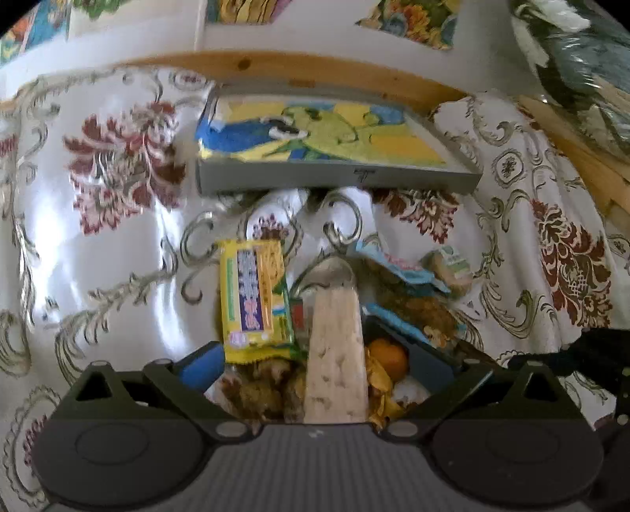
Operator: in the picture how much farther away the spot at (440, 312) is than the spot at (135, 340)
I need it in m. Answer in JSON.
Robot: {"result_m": 0.055}
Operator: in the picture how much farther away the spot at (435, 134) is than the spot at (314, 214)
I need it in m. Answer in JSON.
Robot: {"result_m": 0.122}
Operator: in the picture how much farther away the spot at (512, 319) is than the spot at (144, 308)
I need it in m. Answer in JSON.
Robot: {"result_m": 0.064}
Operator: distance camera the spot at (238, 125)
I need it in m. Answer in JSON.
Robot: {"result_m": 0.370}
